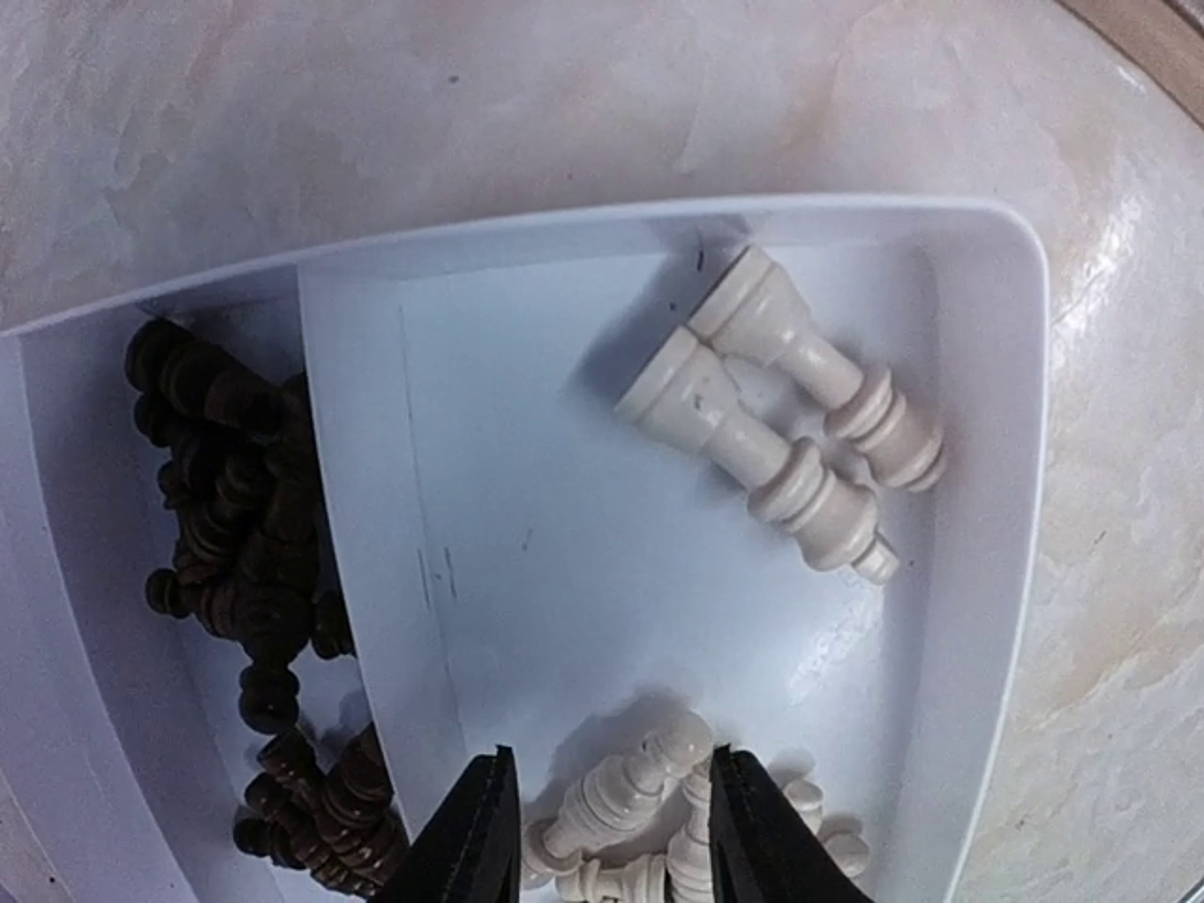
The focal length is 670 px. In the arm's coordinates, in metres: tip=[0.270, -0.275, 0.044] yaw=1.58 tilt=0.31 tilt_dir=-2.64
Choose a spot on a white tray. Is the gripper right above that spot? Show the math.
White tray: at (557, 582)
Spot straight below the gripper: (636, 675)
Offset right in the image ≈ -0.016 m
Offset up in the image ≈ 0.020 m
Image right, in the arm's axes = (cos(yaw), sin(yaw)) = (cos(1.58), sin(1.58)) = (-0.009, 1.000)
Image up, in the arm's axes = (-sin(yaw), cos(yaw)) = (-1.000, -0.009)
Move = offset right × image right + offset up × image up = -0.016 × (-0.009, 1.000) + 0.020 × (-1.000, -0.009) = (-0.020, -0.016) m
Goal = tip + move = (0.270, -0.275) + (-0.020, -0.016) = (0.250, -0.291) m
Length of the move = √((-0.020)² + (-0.016)²) = 0.026 m
Lined up (within 0.02 m)? 0.026 ≥ 0.02, so no
